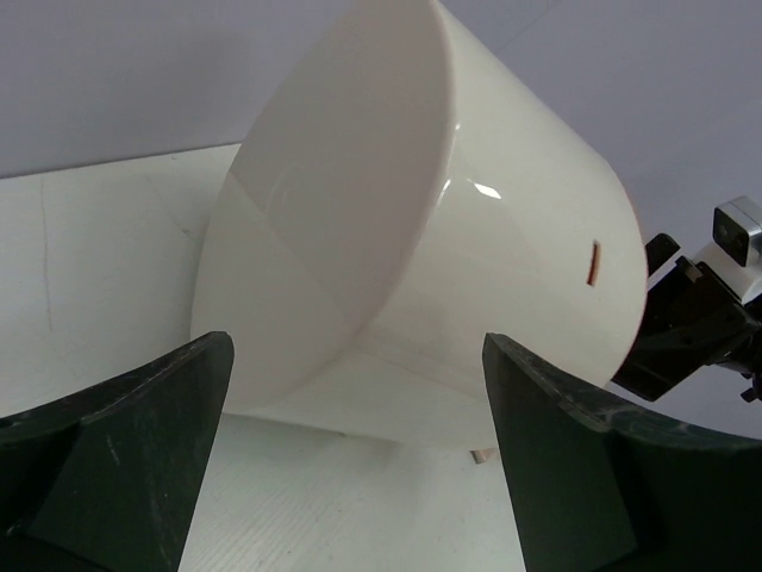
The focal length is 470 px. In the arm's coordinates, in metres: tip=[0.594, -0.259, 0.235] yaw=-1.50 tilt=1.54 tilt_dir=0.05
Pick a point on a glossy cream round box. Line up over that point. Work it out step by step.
Glossy cream round box: pixel (411, 209)
Spot straight below the gripper: (138, 475)
Offset right in the image ≈ 0.005 m
Offset up in the image ≈ 0.048 m
Image right, in the arm's axes = (cos(yaw), sin(yaw)) = (cos(-1.50), sin(-1.50)) = (0.071, -0.997)
Image up, in the arm's axes = (-sin(yaw), cos(yaw)) = (0.997, 0.071)
Move = offset right × image right + offset up × image up = 0.005 × (0.071, -0.997) + 0.048 × (0.997, 0.071) = (0.048, -0.002) m
Goal = tip + move = (0.594, -0.259) + (0.048, -0.002) = (0.642, -0.261) m
Distance to move = √(0.048² + (-0.002)²) = 0.048 m
Lined up before moving (within 0.02 m)? 0.048 ≥ 0.02, so no
